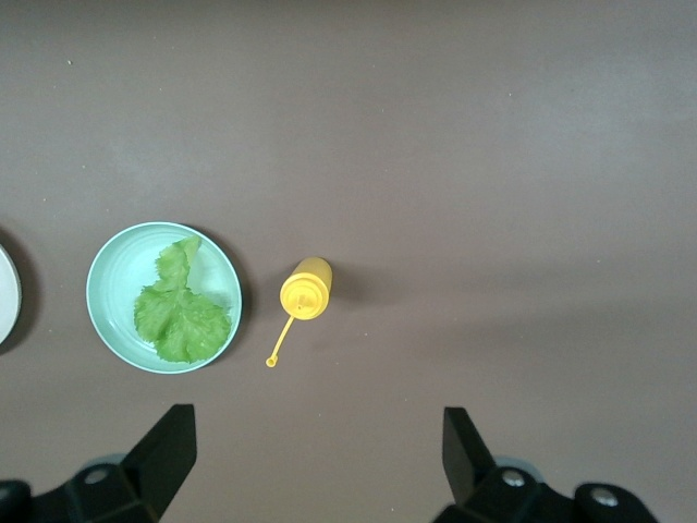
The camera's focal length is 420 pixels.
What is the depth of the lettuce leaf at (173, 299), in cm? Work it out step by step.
True size ≈ 14.1 cm
Edges: (158, 258), (196, 360)
Size in the image = √((196 − 158)² + (360 − 258)²) = 109 px
Depth = focal length × true size ÷ size in the image = 420 × 14.1 ÷ 109 = 54.3 cm
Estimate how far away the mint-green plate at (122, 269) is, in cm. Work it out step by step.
True size ≈ 19.8 cm
Edges: (86, 298), (241, 298)
Size in the image = 241 − 86 = 155 px
Depth = focal length × true size ÷ size in the image = 420 × 19.8 ÷ 155 = 53.7 cm
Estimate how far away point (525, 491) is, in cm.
9.9
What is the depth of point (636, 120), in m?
0.523
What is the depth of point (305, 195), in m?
0.540
